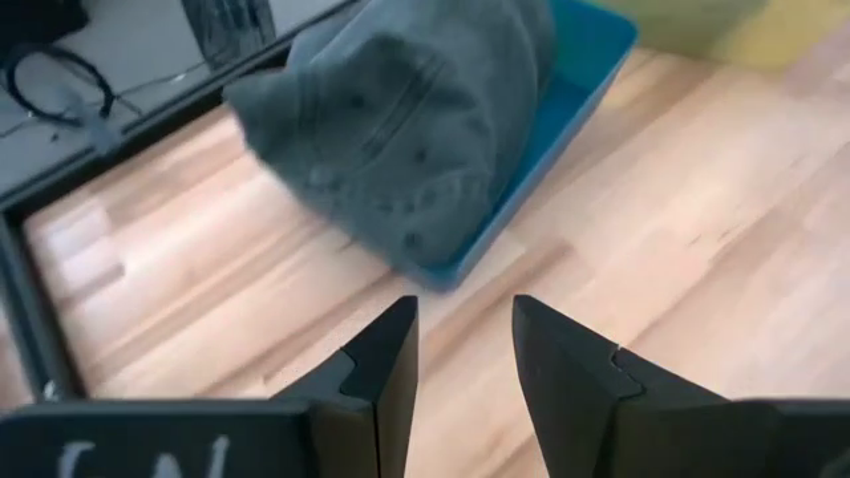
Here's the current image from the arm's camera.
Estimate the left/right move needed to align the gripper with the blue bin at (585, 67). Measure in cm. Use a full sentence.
To be in line with the blue bin at (585, 67), the fingertips should slide 12.4 cm to the right.
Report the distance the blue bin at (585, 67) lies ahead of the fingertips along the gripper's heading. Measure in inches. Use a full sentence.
Looking down the gripper's axis, the fingertips are behind the blue bin at (585, 67) by 11.9 in.
